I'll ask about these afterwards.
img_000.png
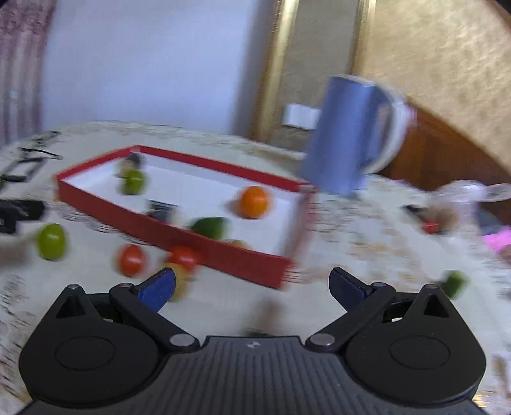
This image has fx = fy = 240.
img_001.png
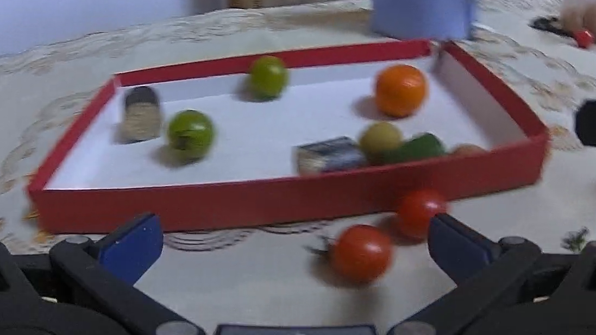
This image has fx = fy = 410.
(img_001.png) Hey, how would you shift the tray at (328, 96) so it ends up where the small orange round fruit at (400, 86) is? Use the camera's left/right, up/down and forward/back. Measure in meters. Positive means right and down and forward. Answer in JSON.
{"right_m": 0.050, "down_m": -0.005, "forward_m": -0.052}
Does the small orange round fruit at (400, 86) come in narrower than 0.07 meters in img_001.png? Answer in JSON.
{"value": true}
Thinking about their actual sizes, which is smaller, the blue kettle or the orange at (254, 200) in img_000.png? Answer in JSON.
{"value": "orange"}
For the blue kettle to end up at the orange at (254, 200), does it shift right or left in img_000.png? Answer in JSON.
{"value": "left"}
